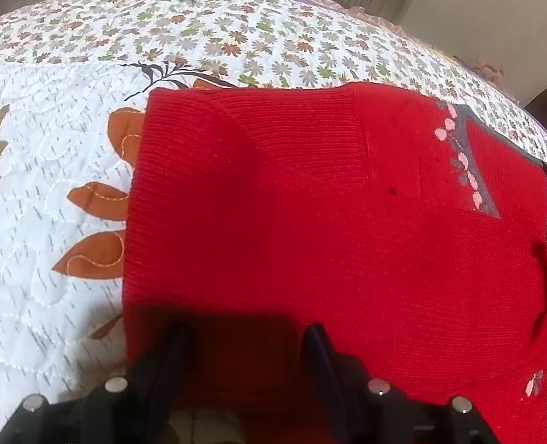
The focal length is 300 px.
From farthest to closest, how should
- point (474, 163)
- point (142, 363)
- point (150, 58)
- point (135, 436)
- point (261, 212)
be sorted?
point (474, 163)
point (150, 58)
point (261, 212)
point (142, 363)
point (135, 436)

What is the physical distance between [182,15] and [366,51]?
150mm

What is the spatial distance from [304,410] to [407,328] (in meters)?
0.060

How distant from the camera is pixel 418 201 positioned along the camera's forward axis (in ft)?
0.513

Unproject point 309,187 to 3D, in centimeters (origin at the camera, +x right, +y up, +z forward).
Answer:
(1.7, 1.6, 13.4)

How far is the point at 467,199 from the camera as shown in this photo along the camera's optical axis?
178 mm

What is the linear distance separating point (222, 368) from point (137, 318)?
0.037 metres

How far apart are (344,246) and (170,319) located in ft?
0.256

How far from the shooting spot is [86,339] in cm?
8.0

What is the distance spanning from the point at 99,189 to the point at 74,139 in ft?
0.115

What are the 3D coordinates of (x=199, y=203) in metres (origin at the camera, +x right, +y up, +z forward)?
(-0.028, 0.007, 0.109)

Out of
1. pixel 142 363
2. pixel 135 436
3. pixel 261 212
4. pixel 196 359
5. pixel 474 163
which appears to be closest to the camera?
pixel 135 436

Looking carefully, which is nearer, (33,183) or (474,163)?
(33,183)

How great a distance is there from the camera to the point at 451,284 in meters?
0.135

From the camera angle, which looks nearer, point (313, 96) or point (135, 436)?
point (135, 436)

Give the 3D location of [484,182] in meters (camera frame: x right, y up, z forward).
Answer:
(0.172, 0.038, 0.193)

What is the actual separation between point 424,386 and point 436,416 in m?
0.057

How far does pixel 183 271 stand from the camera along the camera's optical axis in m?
0.103

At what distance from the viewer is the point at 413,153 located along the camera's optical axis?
175 millimetres

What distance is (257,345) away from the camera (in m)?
0.104

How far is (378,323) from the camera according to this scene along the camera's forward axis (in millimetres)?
117

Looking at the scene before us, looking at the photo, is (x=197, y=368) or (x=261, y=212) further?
(x=261, y=212)

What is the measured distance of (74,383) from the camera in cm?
7.1
